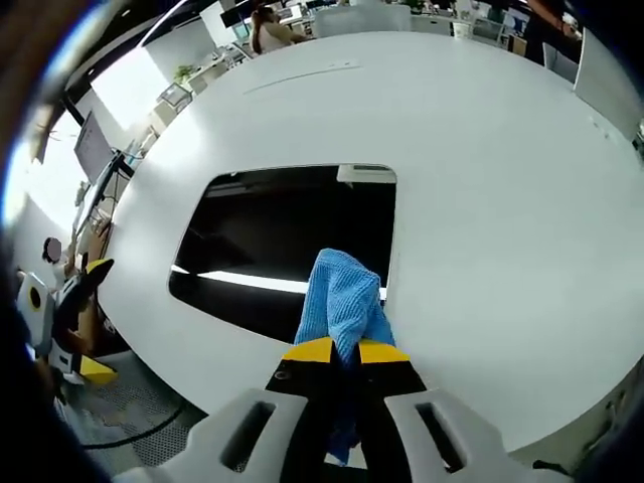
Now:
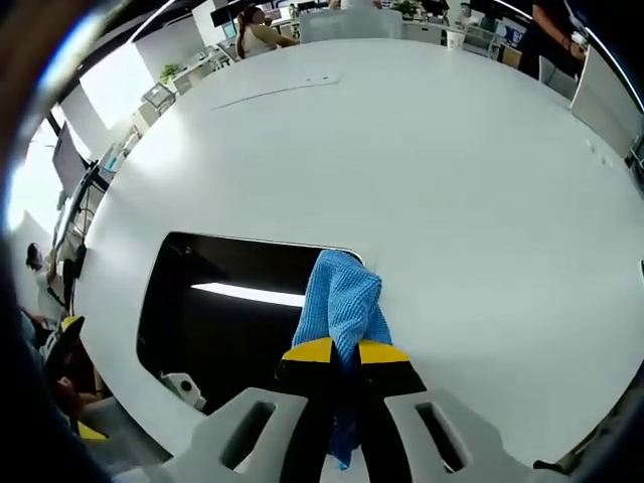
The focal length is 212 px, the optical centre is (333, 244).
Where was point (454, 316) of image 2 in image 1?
[468, 213]
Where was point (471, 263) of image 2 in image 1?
[476, 178]
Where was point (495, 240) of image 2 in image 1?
[495, 166]
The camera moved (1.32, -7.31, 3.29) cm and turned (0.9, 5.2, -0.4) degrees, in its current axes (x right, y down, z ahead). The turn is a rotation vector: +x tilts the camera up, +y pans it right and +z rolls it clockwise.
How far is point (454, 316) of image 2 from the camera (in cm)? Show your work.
In image 1: (468, 213)
Lens distortion: too large to triangulate
Depth ≈ 12.5 cm
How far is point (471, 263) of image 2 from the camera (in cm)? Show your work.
In image 1: (476, 178)
Lens distortion: too large to triangulate
Depth ≈ 13.8 cm
